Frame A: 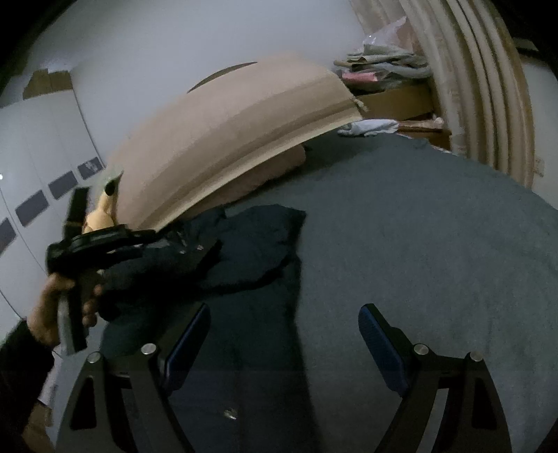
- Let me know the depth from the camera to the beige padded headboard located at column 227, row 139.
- 531 mm
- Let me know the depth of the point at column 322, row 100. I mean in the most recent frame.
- 479 mm
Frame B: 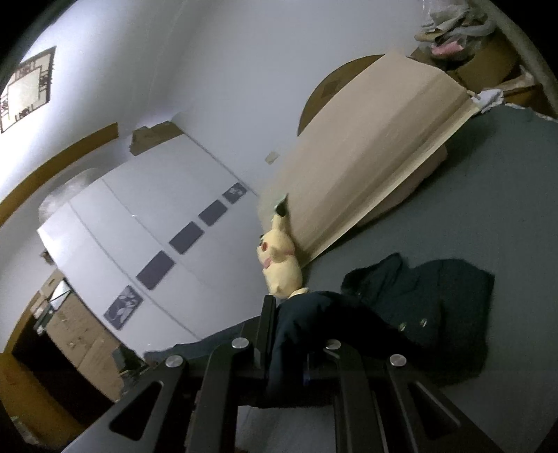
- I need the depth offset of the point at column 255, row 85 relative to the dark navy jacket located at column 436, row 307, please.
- 1206 mm
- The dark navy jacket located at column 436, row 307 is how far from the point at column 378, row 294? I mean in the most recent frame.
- 169 mm
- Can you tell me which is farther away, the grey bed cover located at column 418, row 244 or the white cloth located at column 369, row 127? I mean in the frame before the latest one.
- The white cloth
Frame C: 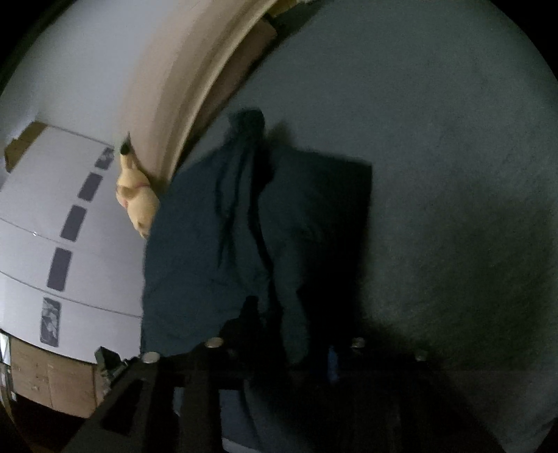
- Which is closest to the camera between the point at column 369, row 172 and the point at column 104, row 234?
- The point at column 369, row 172
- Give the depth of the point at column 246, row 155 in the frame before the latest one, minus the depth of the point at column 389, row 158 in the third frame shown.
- 1878 mm
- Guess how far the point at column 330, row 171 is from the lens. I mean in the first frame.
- 604 mm
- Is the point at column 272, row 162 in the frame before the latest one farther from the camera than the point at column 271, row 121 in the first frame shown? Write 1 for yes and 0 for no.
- 1
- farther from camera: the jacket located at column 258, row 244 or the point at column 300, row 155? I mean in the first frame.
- The point at column 300, row 155
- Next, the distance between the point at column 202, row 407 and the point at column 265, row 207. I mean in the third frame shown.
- 129 mm
